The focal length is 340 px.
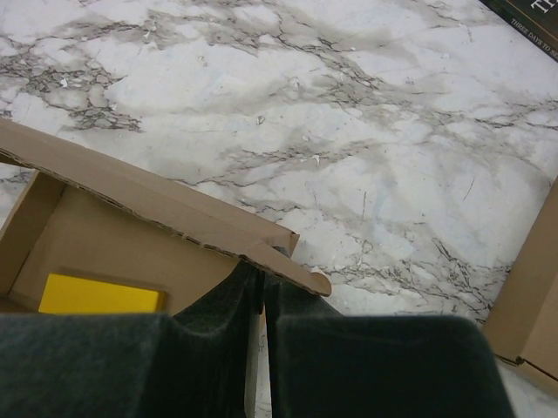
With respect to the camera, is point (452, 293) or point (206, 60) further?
point (206, 60)

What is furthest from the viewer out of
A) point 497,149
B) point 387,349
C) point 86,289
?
point 497,149

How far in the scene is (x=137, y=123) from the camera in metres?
0.295

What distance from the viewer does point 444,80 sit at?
288 mm

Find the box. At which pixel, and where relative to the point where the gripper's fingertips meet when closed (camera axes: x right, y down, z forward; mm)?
(105, 235), offset (-133, 2, 123)

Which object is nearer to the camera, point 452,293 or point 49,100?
point 452,293

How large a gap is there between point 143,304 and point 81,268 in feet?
0.211

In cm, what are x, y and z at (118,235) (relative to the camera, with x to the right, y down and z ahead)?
(-12.9, 2.0, 27.2)

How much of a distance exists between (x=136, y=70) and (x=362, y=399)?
0.340 meters

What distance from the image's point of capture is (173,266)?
0.872 ft

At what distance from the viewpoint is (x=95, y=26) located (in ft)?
1.047

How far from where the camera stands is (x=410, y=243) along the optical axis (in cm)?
26.1

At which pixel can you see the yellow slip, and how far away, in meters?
(100, 294), 0.251 meters

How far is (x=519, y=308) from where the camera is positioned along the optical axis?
21.8 cm

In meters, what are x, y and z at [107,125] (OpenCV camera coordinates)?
(-0.151, -0.074, 0.296)

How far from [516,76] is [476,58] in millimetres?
36

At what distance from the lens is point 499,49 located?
0.292 m

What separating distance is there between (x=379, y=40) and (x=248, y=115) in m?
0.134

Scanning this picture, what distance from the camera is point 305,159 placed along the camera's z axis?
28.0cm
